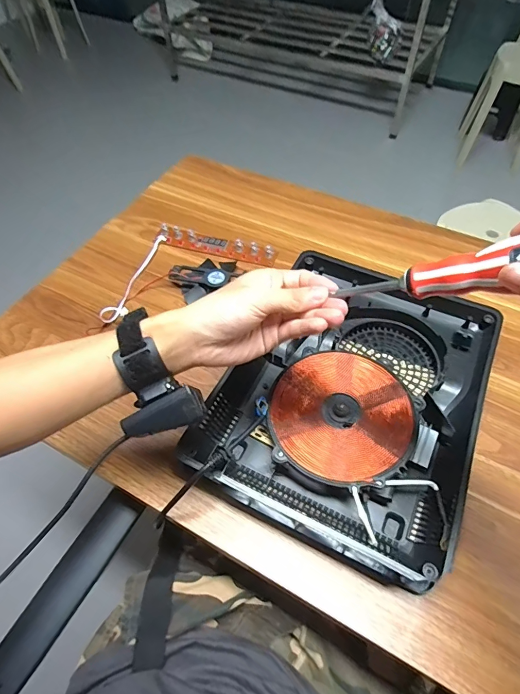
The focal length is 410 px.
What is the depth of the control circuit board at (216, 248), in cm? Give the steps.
Edges: (157, 233), (275, 258)
Physical size ≈ 19.8 cm
Apparent size = √((275 - 157)² + (258 - 233)²) = 121 px
Distance = focal length · physical size / apparent size = 410 · 19.8 / 121 = 67.1 cm
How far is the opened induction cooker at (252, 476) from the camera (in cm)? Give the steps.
Edges: (441, 297), (382, 583)
Physical size ≈ 34.7 cm
Apparent size = √((441 - 382)² + (583 - 297)²) = 292 px
Distance = focal length · physical size / apparent size = 410 · 34.7 / 292 = 48.7 cm
